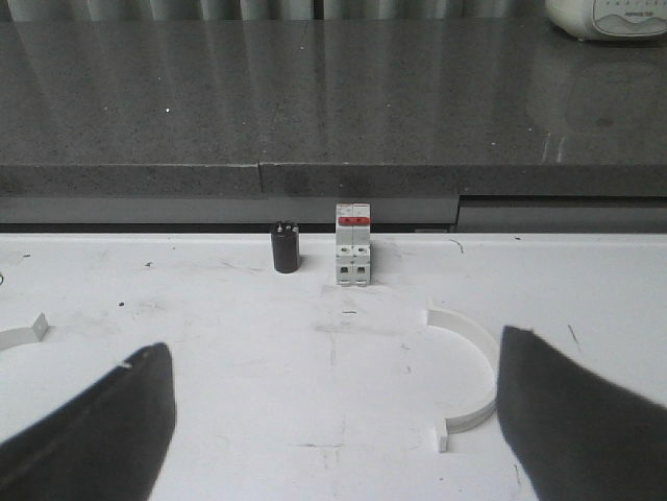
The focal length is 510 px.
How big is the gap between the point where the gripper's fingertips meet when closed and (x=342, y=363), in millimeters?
350

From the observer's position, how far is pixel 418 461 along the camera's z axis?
1.255 ft

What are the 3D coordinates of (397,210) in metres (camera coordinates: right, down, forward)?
(0.079, -0.033, 0.604)

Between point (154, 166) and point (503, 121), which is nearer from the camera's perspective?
point (154, 166)

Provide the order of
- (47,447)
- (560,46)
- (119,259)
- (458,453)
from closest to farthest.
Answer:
(47,447) < (458,453) < (119,259) < (560,46)

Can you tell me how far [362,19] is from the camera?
1.038 m

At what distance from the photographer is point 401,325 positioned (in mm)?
494

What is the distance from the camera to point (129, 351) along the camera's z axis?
0.477 m

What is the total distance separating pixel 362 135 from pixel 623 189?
0.951ft

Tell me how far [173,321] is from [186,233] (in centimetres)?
15.1

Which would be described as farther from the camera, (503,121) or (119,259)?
(503,121)

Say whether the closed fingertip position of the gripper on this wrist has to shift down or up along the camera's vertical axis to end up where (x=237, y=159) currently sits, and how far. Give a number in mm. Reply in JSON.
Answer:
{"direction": "up", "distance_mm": 120}

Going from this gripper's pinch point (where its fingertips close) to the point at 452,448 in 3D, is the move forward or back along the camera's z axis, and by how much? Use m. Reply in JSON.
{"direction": "forward", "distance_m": 0.275}

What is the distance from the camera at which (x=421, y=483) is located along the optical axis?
369 millimetres

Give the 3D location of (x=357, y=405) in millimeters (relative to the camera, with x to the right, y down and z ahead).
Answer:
(23, 137, 423)

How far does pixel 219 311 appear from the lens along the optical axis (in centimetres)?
51.4

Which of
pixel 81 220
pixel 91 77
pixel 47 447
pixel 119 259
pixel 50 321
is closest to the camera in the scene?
pixel 47 447

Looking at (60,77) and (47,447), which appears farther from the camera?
(60,77)

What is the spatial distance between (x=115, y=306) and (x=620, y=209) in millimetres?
560

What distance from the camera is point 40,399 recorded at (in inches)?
17.16

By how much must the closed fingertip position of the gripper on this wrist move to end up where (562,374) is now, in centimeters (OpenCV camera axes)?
(3.8, -0.8, -2.4)

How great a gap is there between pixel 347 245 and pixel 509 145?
22.2cm

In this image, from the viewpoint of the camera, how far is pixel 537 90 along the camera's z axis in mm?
708

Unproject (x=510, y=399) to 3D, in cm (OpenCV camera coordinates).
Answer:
(3.8, 3.4, 10.9)

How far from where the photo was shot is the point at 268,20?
1.045 metres

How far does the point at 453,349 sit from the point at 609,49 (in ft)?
2.106

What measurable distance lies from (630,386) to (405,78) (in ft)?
1.657
